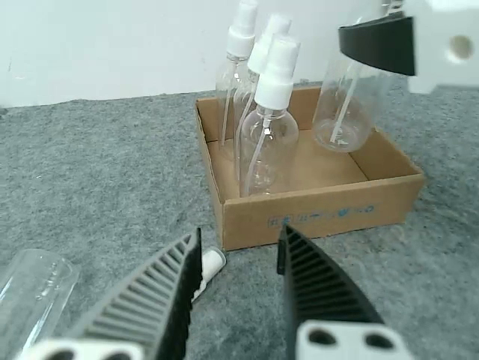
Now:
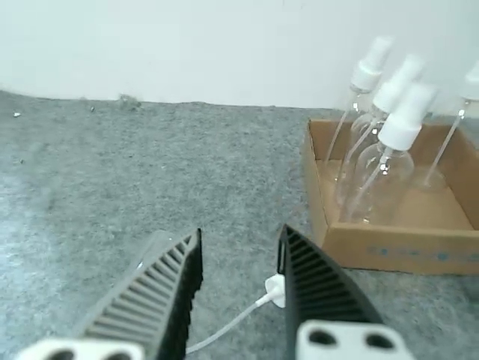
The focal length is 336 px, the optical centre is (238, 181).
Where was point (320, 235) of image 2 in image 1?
[219, 216]
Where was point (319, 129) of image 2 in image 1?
[208, 108]
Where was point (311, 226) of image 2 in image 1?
[214, 210]
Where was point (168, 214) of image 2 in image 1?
[47, 229]
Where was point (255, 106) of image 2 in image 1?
[145, 97]
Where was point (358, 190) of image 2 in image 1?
[249, 161]
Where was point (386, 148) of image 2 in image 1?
[265, 110]
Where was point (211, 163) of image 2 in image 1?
[97, 162]
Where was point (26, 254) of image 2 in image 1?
out of view
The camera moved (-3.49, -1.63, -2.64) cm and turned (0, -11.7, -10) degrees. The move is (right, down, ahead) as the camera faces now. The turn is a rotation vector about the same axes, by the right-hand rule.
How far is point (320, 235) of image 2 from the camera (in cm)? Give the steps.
Same point in image 1: (219, 216)
Lens distortion: small
Corrected for the turn = (219, 216) rotated by (0, 11.7, 10) degrees = (282, 218)
Parallax in x = 282 - 320 = -38 px
Pixels from centre = 282 - 238 = 44 px
Depth = (focal length · move right - pixels from centre · move ahead) / parallax = (336 · (-3.49) - 44 · (-2.64)) / (-38) = (-1172.64 - (-116.16)) / (-38) = -1056.48 / (-38) = 27.8 cm
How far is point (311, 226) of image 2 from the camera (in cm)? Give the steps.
Same point in image 1: (214, 210)
Lens distortion: small
Corrected for the turn = (214, 210) rotated by (0, 11.7, 10) degrees = (278, 212)
Parallax in x = 278 - 311 = -33 px
Pixels from centre = 278 - 238 = 40 px
Depth = (focal length · move right - pixels from centre · move ahead) / parallax = (336 · (-3.49) - 40 · (-2.64)) / (-33) = (-1172.64 - (-105.6)) / (-33) = -1067.04 / (-33) = 32.3 cm
